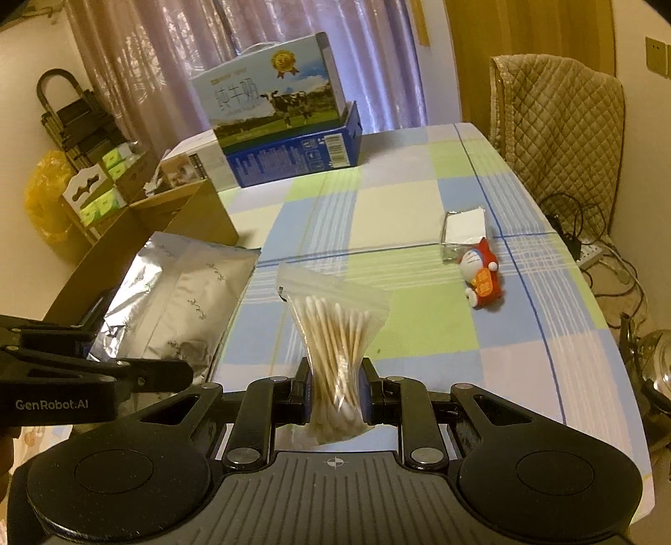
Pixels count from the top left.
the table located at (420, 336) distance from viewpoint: 32 centimeters
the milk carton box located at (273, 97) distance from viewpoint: 52 centimeters
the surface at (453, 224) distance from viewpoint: 39 centimeters
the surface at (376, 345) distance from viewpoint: 33 centimeters
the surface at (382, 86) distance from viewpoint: 129 centimeters
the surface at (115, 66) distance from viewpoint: 118 centimeters
